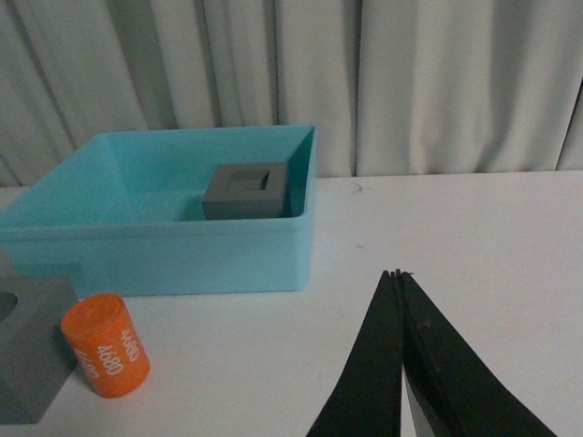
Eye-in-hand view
What's the physical length of the cylinder?
Looks like 3.6 inches.

